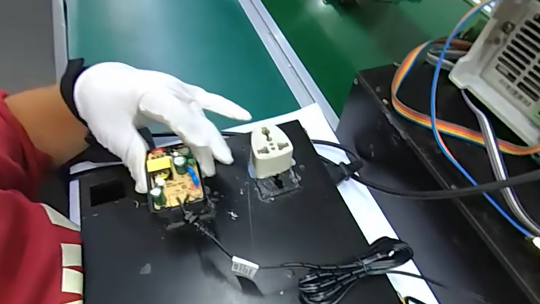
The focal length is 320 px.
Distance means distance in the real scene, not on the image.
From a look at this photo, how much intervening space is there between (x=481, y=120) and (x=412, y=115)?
0.053 meters

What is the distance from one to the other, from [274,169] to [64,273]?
0.186 metres

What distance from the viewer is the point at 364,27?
1427 millimetres

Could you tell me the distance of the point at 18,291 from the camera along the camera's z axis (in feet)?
0.666

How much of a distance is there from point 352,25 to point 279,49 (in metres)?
1.054

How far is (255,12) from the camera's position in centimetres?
61.7

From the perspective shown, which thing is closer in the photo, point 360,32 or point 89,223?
point 89,223

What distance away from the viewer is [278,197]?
0.301 metres

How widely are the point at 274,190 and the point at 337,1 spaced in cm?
47.1

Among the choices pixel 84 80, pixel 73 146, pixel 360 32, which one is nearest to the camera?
pixel 84 80

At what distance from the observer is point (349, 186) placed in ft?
1.212

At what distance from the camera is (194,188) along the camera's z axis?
0.241 meters

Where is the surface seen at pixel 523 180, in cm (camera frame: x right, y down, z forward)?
(16.5, 1.8, 21.0)

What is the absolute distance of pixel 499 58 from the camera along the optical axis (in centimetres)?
28.0

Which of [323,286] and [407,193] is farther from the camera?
[407,193]

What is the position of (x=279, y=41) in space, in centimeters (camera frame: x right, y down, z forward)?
(1.7, -19.0, 55.8)

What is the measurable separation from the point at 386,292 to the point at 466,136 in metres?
0.146

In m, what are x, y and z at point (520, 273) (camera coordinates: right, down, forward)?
(0.169, 0.082, 0.218)

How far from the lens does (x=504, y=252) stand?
0.742 ft

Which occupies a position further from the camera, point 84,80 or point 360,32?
point 360,32

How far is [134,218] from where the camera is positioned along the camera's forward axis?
0.288m

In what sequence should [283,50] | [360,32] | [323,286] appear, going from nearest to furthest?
[323,286] → [283,50] → [360,32]

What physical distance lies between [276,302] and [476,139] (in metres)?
0.215
